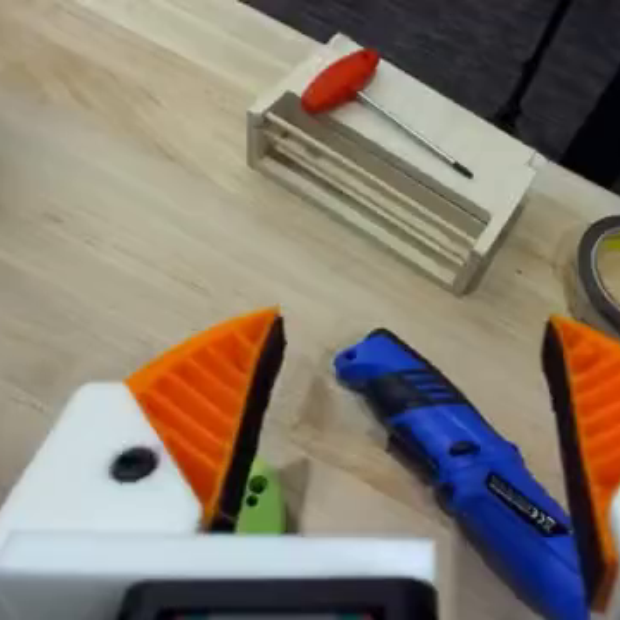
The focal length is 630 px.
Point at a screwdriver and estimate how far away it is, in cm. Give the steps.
Position in the image: (469, 464)
Edges: (441, 504), (513, 444)
Size in the image = √((513 - 441)² + (504 - 444)²) = 94 px
Actual size ≈ 5.2 cm
Distance = focal length × actual size / size in the image = 630 × 5.2 / 94 = 34.9 cm
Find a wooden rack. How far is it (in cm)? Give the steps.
Position in the image: (393, 164)
Edges: (346, 223), (430, 88)
Size in the image = √((430 - 346)² + (223 - 88)²) = 159 px
Actual size ≈ 11.6 cm
Distance = focal length × actual size / size in the image = 630 × 11.6 / 159 = 46.0 cm
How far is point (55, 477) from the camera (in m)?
0.116
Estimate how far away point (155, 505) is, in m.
0.110
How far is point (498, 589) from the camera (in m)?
0.353
